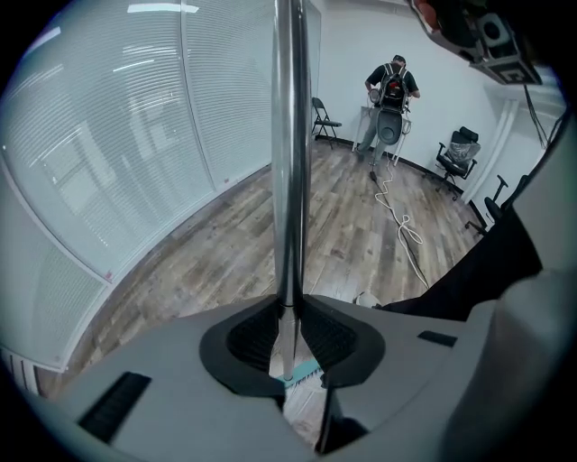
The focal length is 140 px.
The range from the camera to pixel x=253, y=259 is 0.65 meters.
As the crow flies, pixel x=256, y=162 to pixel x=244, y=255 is 1.02 meters.
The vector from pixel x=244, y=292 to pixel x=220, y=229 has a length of 0.43 meters.
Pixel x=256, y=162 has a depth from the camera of 1.27 meters.
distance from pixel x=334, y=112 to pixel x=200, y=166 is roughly 2.26 meters
